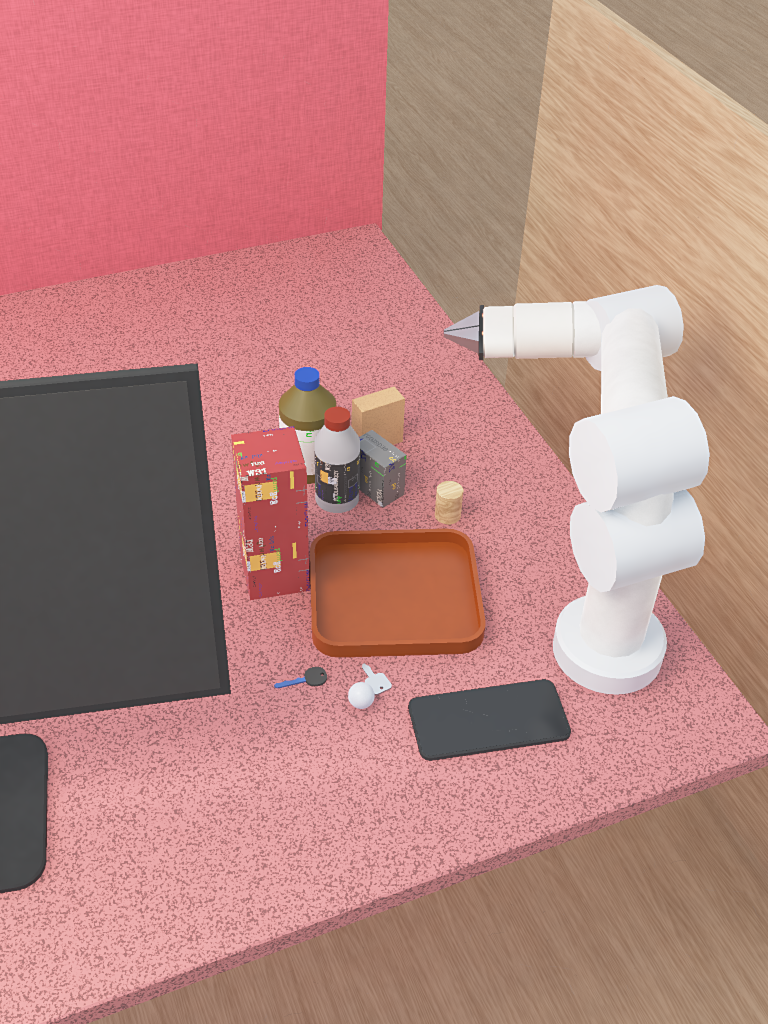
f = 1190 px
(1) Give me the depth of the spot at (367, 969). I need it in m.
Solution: 1.75
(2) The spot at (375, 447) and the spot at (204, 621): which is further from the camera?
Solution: spot at (375, 447)
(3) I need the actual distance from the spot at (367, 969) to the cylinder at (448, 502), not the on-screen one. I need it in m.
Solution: 0.77
